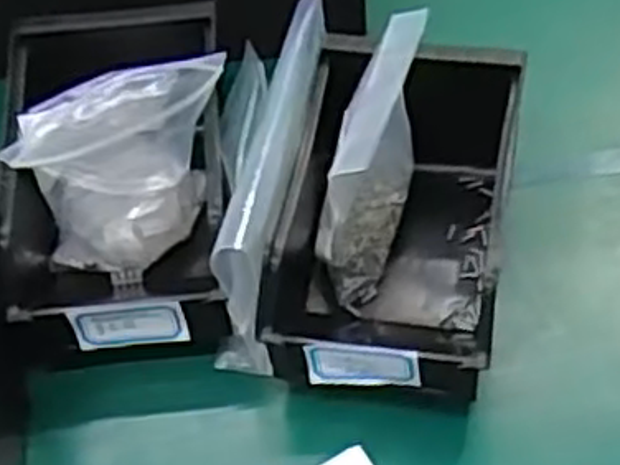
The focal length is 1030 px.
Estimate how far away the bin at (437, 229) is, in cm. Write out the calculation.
Edge pixels: (426, 45), (384, 388)
Physical span ≈ 16.9 cm
Span in pixels = sqrt((426 - 384)^2 + (388 - 45)^2) = 346 px
Distance = focal length * physical span / span in pixels = 1030 * 16.9 / 346 = 50.3 cm
